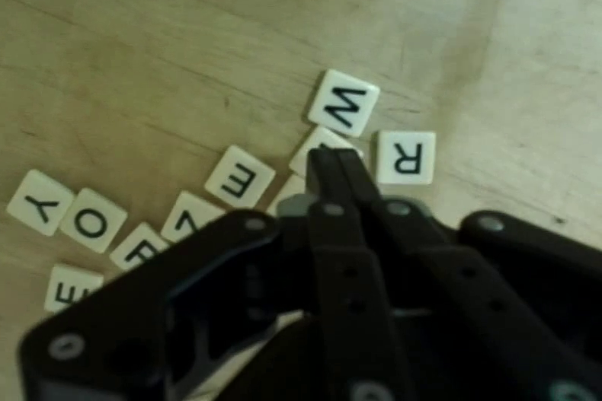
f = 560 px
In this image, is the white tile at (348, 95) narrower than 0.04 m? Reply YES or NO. YES
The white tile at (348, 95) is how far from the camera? 0.184 m
